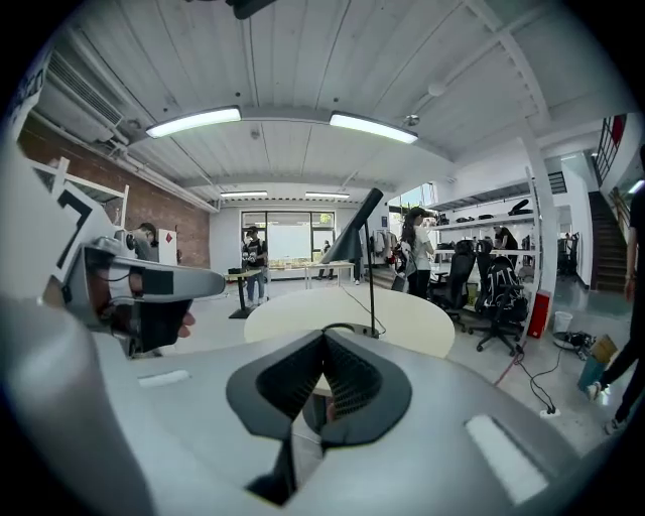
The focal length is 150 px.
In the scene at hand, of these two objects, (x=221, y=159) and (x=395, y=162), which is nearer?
(x=221, y=159)

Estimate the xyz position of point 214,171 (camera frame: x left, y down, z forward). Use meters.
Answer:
(2.049, -1.581, 2.197)

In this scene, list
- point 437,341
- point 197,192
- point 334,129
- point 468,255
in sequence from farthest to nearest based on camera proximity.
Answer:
point 197,192, point 334,129, point 468,255, point 437,341

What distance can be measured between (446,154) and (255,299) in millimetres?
3822

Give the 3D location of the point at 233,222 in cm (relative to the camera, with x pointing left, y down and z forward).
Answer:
(249.5, -96.5, 366.9)

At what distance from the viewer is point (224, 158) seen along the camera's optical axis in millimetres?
1892

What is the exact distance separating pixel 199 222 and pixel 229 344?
3504 millimetres

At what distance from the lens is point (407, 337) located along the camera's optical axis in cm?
38.4

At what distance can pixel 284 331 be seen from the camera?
0.46m

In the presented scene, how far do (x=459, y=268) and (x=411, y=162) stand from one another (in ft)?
6.49

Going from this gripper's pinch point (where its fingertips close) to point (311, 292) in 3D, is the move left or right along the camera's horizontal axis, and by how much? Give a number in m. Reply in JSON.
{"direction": "left", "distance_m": 0.080}

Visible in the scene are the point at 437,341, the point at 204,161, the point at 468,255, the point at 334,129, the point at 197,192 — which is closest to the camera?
the point at 437,341

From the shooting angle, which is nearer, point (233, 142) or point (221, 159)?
point (233, 142)

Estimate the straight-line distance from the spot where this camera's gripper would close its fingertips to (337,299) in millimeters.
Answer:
684

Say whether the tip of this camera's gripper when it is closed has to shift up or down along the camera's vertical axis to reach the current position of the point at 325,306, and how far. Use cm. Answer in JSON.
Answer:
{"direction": "down", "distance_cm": 17.1}

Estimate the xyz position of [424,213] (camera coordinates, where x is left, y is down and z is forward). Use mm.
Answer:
(-1015, -463, 1374)

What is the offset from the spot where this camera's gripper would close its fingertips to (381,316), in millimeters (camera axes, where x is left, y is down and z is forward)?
(-218, 172, 434)

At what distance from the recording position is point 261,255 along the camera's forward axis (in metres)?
2.18

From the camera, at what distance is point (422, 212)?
4.488 feet

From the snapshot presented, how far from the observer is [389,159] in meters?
2.17

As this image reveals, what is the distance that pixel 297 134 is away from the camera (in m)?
1.62

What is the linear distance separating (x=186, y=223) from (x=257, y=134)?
2744 millimetres

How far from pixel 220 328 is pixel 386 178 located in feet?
12.58

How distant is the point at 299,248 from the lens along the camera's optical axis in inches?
159.19

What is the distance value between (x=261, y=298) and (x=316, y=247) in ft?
7.06

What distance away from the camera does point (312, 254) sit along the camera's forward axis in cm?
412.1
